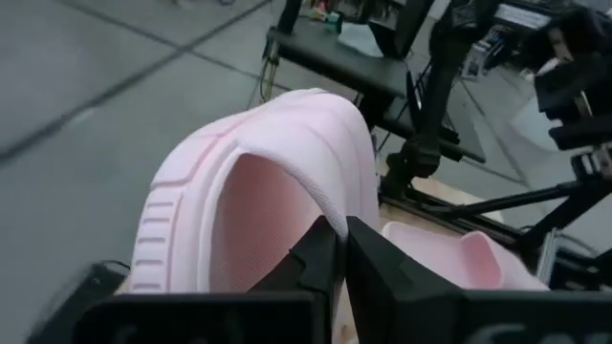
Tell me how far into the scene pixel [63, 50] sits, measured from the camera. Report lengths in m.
approx. 2.2 m
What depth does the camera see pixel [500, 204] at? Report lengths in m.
approx. 0.7 m
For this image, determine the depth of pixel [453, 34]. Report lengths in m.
approx. 0.6 m
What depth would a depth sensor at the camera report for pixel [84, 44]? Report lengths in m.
approx. 2.3 m
